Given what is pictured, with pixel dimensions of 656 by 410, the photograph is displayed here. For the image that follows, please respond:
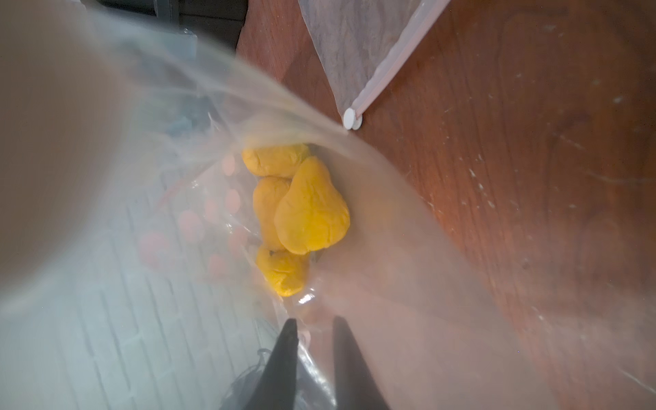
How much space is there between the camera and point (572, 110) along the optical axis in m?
0.093

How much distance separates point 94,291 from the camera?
1.834 feet

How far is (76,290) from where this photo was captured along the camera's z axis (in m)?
0.546

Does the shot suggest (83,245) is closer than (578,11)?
No

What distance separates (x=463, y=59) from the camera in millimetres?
120

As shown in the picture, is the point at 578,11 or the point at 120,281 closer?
the point at 578,11

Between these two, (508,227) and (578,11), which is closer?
(578,11)

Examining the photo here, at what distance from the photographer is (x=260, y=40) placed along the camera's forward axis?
302 mm

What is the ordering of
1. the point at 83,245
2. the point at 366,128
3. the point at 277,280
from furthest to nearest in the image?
the point at 83,245, the point at 277,280, the point at 366,128

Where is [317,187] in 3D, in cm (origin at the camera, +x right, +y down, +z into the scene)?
(0.0, -1.1, 18.3)

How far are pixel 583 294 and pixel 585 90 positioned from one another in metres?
0.082

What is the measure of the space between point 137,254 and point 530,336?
753 mm

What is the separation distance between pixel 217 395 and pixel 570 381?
2.613 ft

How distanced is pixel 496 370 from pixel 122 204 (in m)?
0.727

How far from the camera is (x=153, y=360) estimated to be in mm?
593

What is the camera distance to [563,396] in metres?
0.117

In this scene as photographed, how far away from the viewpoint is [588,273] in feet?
0.328

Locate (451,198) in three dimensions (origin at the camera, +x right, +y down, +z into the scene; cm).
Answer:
(8.3, -0.2, 14.1)

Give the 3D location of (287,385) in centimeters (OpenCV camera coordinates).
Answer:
(-0.8, 4.6, 6.1)

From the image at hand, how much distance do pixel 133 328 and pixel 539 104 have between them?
2.671 feet

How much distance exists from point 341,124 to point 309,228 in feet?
0.301

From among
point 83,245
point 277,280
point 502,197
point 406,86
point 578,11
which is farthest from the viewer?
point 83,245

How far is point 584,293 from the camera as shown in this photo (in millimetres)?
102
